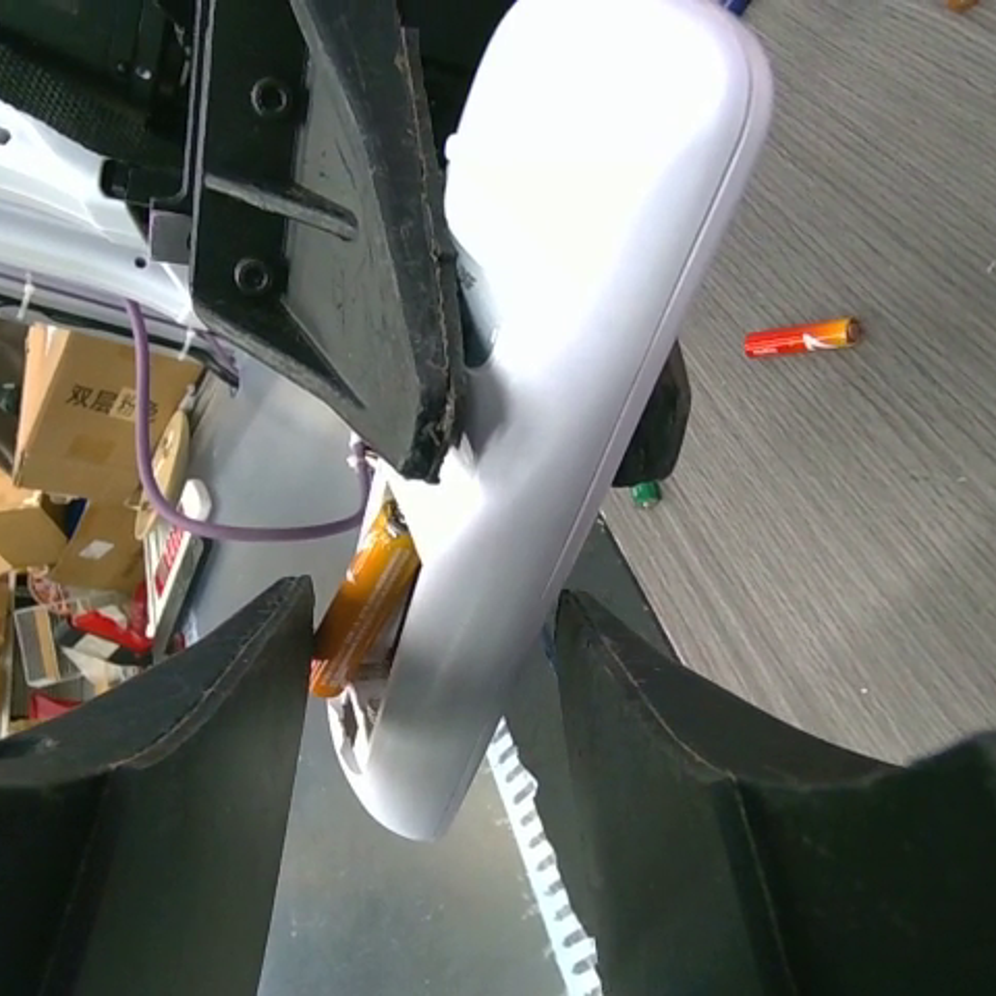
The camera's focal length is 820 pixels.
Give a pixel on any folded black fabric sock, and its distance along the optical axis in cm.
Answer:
No folded black fabric sock visible
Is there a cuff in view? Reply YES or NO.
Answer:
NO
Please estimate the fingertips' distance from the orange battery at (364,602).
Answer:
1.7cm
